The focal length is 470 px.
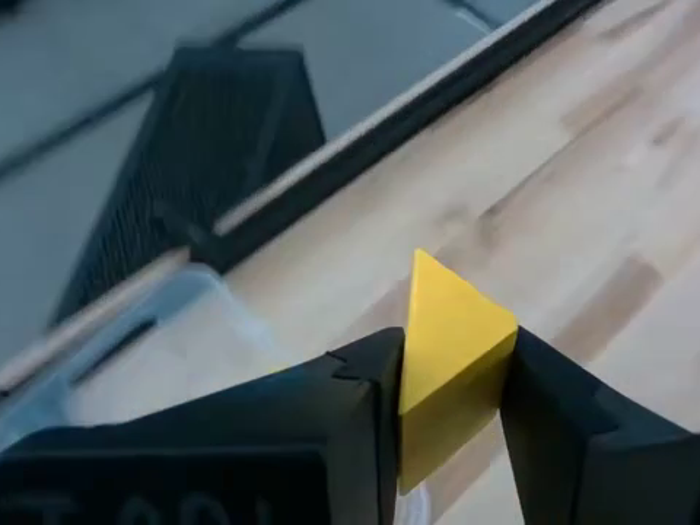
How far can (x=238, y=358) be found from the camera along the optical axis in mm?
342

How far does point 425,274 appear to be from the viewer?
3.97 inches

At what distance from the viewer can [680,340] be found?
0.301m

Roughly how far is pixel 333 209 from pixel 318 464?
1.162 feet

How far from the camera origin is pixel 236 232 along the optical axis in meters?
0.371

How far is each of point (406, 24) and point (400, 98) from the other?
155.5 centimetres

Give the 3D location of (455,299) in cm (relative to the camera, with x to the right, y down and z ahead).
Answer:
(2.2, 0.8, 9.6)

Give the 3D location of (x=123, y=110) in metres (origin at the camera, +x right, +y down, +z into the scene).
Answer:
(-0.790, -0.535, 1.750)

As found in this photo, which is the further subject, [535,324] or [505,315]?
[535,324]

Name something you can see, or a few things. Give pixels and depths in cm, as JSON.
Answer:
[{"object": "yellow block", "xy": [449, 358], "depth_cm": 8.6}]

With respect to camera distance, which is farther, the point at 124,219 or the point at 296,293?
the point at 124,219

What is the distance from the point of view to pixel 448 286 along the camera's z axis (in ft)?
0.322

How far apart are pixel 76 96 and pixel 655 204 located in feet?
6.498

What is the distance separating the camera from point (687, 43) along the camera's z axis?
0.423 m

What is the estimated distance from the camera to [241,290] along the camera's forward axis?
1.202ft

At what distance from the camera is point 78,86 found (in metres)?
1.835

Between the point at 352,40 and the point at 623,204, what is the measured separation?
5.358 feet

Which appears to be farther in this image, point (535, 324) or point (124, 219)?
point (124, 219)
